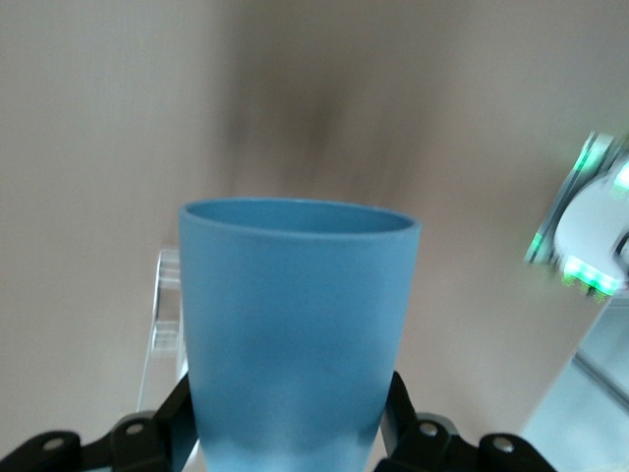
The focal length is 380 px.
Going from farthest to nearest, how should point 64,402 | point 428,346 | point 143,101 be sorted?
point 428,346 → point 64,402 → point 143,101

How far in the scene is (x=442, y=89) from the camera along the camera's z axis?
0.403 meters

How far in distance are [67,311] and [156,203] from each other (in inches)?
6.48

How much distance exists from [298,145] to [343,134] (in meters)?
0.049

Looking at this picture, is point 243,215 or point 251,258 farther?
point 243,215

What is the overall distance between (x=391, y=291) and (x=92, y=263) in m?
0.381

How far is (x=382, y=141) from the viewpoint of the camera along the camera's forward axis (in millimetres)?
416

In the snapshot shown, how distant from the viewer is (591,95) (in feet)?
1.492

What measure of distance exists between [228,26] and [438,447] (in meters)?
0.344

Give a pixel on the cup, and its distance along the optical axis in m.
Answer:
[300,334], 0.099 m

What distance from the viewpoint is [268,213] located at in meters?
0.156

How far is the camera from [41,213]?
35.7 centimetres

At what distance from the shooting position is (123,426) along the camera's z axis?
0.364 ft

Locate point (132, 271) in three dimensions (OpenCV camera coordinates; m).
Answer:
(-0.201, 0.034, 0.412)

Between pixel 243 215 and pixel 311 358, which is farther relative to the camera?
pixel 243 215

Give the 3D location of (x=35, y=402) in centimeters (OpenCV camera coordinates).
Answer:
(-34.7, 20.0, 46.5)

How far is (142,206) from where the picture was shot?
38.0 cm

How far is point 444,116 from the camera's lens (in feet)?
1.379
